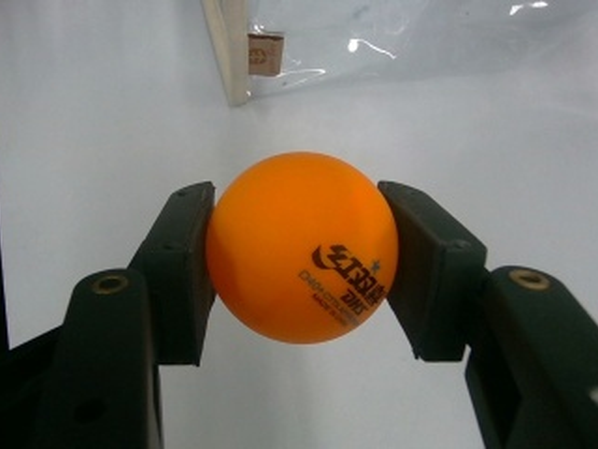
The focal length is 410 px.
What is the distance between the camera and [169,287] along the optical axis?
7.6cm

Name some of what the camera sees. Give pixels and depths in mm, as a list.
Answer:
- small glossy orange ping-pong ball [301, 249]: 83 mm

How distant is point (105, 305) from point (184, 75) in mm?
220

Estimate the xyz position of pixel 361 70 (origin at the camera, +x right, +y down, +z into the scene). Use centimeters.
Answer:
(3.7, -9.4, 25.0)

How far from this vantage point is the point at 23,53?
25.7 cm

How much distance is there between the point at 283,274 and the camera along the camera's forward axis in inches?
3.28

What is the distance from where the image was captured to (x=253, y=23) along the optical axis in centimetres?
25.6

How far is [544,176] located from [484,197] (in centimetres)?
3.5

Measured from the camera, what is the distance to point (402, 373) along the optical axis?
23.0cm

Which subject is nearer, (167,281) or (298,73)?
(167,281)

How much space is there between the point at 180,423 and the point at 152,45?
23.4cm

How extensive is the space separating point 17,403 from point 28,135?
0.247 m

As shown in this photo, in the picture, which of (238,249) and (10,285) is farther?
(10,285)

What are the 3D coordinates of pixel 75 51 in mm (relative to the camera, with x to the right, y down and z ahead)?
(-148, -114, 256)

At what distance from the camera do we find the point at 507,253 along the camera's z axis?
0.237 m

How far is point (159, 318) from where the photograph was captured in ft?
0.255

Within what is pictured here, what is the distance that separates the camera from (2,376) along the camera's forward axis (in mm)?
60
